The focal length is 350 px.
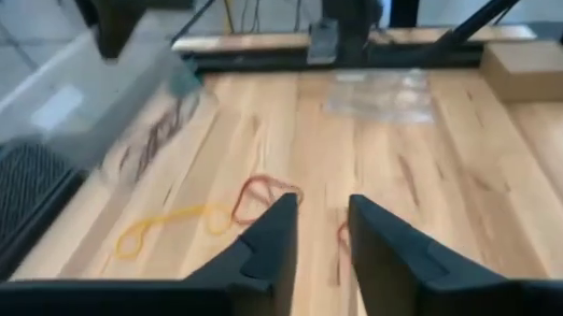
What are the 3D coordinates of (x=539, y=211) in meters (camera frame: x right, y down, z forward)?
(0.278, 0.057, 0.364)

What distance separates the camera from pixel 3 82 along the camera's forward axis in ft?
8.342

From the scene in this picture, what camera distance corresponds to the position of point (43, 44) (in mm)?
3004

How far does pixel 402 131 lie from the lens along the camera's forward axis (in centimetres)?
48.8

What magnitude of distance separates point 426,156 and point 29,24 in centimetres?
402.7

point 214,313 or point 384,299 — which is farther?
point 384,299

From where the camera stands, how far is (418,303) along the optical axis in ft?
0.197

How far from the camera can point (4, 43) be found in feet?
10.311

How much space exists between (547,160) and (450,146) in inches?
4.44

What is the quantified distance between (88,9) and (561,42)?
26.87 inches

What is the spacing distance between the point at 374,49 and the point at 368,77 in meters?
0.076

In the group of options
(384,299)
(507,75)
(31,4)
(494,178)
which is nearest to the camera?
(384,299)

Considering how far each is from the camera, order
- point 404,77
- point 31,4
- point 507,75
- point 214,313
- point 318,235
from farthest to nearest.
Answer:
point 31,4 > point 404,77 > point 507,75 > point 318,235 > point 214,313

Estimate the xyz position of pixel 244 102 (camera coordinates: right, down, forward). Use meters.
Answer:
(-0.061, -0.093, 0.586)

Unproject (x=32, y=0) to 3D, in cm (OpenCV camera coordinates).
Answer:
(-269.6, -171.3, 380.4)

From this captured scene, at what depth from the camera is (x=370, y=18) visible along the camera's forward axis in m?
0.576

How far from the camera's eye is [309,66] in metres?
0.641

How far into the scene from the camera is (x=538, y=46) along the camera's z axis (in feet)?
1.748

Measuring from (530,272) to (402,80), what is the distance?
36.9cm

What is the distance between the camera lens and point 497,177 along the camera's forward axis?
40.5 centimetres

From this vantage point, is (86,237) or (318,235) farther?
(86,237)

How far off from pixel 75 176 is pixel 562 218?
58.1 centimetres

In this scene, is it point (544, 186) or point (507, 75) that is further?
point (507, 75)
